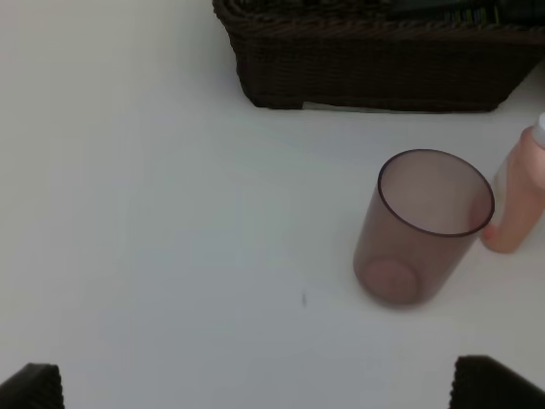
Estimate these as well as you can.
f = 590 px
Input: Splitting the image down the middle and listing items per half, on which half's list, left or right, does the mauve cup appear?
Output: right
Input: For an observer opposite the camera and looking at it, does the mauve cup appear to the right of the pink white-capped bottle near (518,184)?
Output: yes
